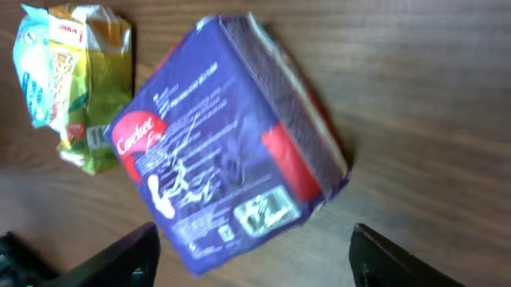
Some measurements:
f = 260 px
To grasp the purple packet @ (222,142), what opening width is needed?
12.0 cm.
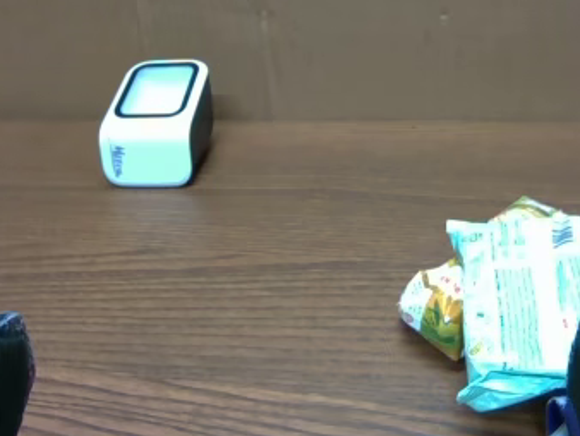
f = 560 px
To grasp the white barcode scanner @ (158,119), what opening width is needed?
10.9 cm.
